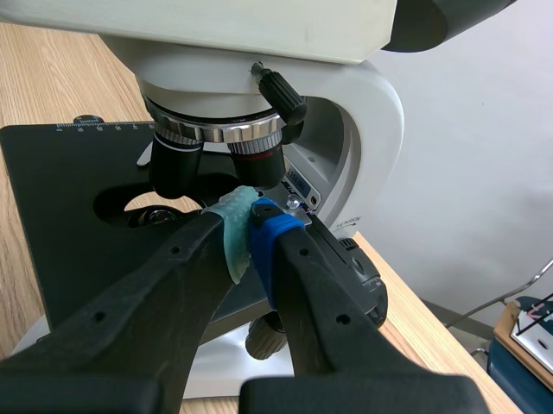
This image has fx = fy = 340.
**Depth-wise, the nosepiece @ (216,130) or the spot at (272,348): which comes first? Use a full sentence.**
When the nosepiece @ (216,130) and the spot at (272,348) are compared by distance to the camera, the closer is the nosepiece @ (216,130).

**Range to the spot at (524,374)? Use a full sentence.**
From the lens, the spot at (524,374) is about 85.8 cm away.

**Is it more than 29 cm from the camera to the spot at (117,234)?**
No.

